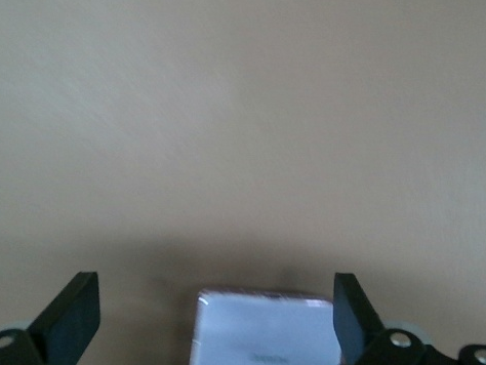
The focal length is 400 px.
Describe the move, relative to the hand, that would put the fingertips at the pale-lilac phone near 266,337. 22 millimetres right, 41 millimetres down and 25 millimetres forward.
